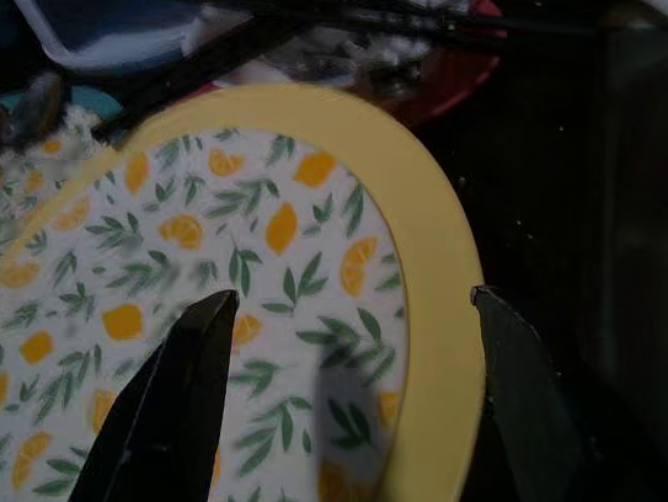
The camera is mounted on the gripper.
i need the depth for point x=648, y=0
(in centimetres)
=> 31.8 centimetres.
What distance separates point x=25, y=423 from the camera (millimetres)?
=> Depth: 170 millimetres.
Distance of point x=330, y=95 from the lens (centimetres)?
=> Point x=330, y=95 sits about 18.0 centimetres away.
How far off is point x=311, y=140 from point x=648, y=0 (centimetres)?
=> Estimated: 28.0 centimetres.
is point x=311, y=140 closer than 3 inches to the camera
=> no
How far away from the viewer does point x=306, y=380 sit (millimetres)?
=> It's roughly 141 millimetres from the lens.
